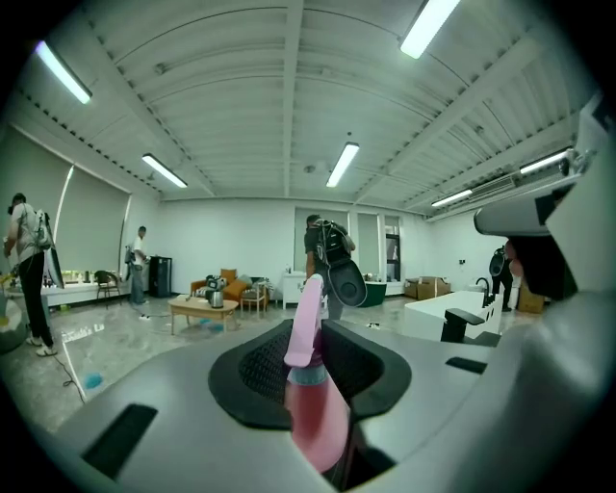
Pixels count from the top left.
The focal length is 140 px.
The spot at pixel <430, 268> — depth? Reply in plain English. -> Approximately 4.28 m.
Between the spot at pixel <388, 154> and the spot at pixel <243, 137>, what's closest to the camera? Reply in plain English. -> Closer: the spot at pixel <243, 137>
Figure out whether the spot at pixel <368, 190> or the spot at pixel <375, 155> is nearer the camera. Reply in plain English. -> The spot at pixel <375, 155> is closest.
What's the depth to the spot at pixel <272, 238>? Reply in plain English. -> About 3.67 m.
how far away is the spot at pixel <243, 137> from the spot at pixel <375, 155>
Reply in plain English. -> The distance is about 2.22 m.
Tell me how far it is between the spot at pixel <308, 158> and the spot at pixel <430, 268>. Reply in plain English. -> My estimate is 5.32 m.
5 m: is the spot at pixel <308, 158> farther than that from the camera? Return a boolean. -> false
